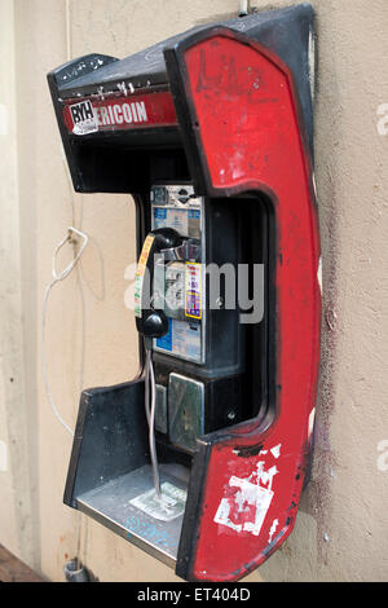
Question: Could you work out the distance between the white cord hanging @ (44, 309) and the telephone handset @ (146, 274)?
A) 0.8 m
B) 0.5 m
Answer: A)

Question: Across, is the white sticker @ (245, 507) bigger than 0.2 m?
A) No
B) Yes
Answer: A)

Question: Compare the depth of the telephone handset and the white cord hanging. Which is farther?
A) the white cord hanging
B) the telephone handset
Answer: A)

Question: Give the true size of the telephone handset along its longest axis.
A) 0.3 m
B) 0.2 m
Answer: B)

